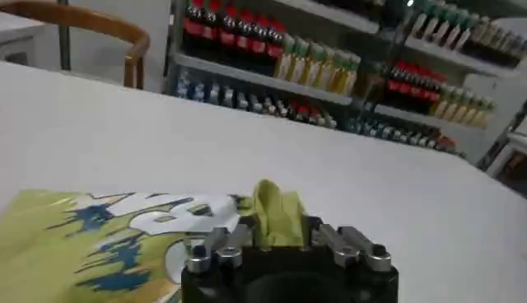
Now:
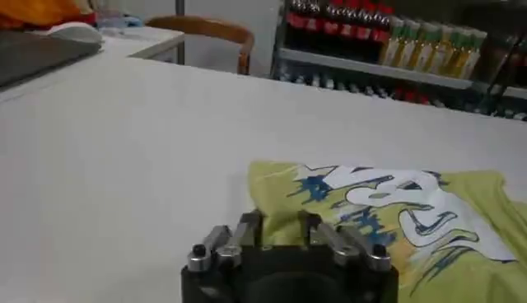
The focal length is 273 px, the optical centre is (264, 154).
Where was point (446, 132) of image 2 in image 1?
[291, 151]
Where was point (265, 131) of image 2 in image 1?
[80, 153]
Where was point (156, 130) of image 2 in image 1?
out of view
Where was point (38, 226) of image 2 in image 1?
out of view
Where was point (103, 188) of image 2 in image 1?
out of view
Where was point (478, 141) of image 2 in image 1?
[317, 159]
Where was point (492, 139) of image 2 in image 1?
[330, 157]
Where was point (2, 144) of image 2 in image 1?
out of view
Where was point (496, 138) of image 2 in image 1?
[335, 156]
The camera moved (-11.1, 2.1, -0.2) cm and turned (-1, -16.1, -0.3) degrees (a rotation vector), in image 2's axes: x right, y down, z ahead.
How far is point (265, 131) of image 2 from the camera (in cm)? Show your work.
Same point in image 1: (80, 153)
Lens distortion: small
Corrected for the turn = (80, 153) rotated by (1, 16.1, 0.3) degrees = (176, 148)
Disparity in x = 176 - 265 = -89 px
Pixels from centre = 176 - 264 = -88 px
Depth = (focal length × move right - pixels from centre × move ahead) / disparity = (273 × (-11.1) - (-88) × (-0.2)) / (-89) = (-3030.3 - 17.6) / (-89) = -3047.9 / (-89) = 34.2 cm
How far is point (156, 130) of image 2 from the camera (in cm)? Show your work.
Same point in image 1: out of view, so can't triangulate
Depth ≈ 30.4 cm
